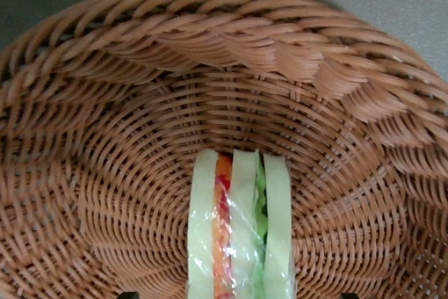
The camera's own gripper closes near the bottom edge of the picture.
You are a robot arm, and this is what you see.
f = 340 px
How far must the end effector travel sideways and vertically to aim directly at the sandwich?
left by 0.002 m, then up by 0.018 m
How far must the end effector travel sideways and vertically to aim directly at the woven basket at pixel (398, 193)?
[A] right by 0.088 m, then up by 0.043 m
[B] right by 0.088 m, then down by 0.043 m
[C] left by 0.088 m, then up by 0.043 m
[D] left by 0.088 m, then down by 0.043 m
A
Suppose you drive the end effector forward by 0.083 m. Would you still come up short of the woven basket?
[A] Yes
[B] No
B
